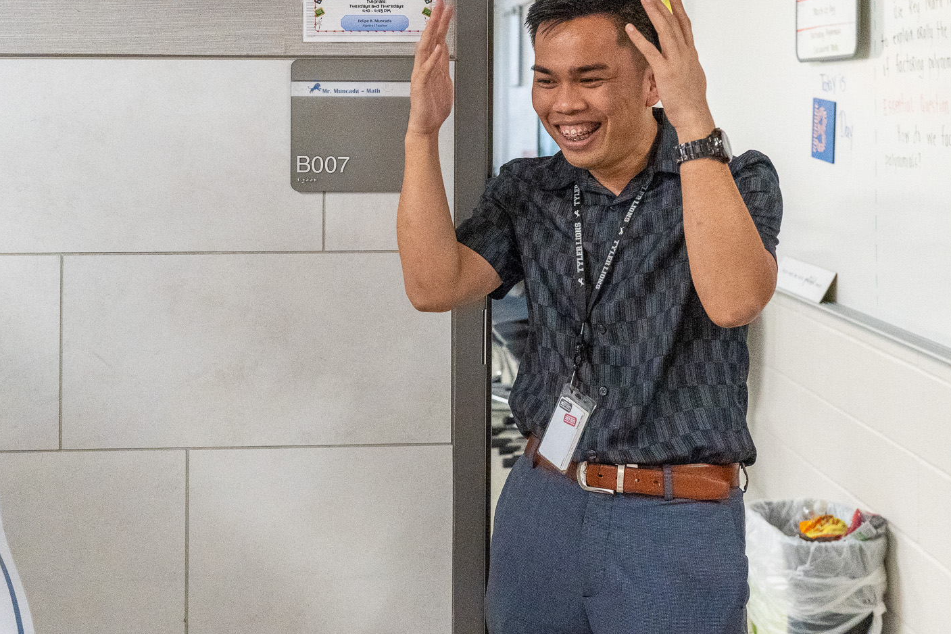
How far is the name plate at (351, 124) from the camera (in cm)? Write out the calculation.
Edges: (351, 58), (351, 192)
Real size ≈ 19.6 cm
Apparent size = 192 − 58 = 134 px
Focal length ≈ 1110 px
Distance from the camera = focal length × real size / apparent size = 1110 × 19.6 / 134 = 162.4 cm
